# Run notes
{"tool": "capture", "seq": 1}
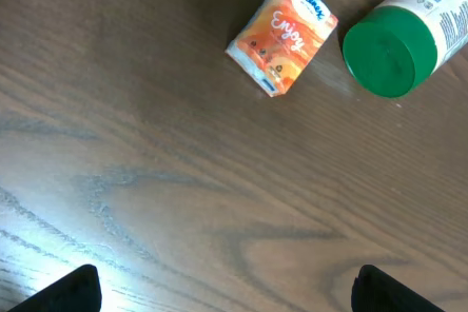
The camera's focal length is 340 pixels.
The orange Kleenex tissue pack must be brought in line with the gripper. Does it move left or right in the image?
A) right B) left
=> B) left
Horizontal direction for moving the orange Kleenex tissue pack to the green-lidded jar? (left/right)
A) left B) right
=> B) right
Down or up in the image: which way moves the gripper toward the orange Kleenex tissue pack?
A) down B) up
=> B) up
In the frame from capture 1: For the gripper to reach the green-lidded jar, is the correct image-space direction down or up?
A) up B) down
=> A) up
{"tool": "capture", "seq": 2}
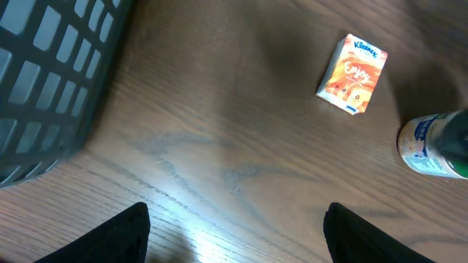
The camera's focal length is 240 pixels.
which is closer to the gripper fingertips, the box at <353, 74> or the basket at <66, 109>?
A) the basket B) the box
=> A) the basket
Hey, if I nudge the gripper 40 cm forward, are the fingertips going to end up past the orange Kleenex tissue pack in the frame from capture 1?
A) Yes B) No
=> A) Yes
